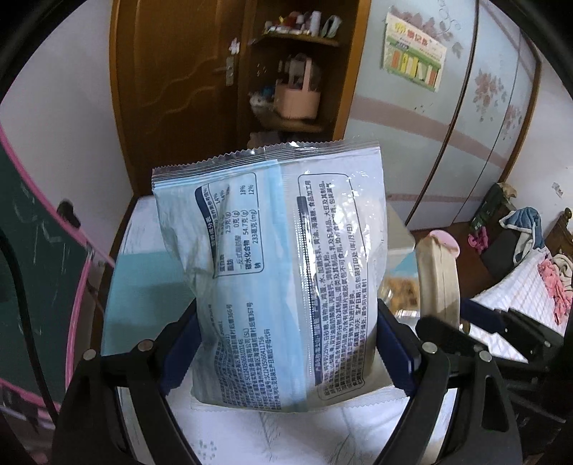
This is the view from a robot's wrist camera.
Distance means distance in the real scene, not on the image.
**Can you measure the spot at <210, 311> to the spot at <144, 180>? Reply in plain English.**
Around 69.7in.

**Tell me how far it is between the bench at <150, 272> and the large blue-and-white snack bag at <272, 258>. Reply in plain English.**
Looks like 14.4in.

**How far is the large blue-and-white snack bag at <272, 258> from me, looking through this camera? Reply in plain English.**
I'd say 3.4in.

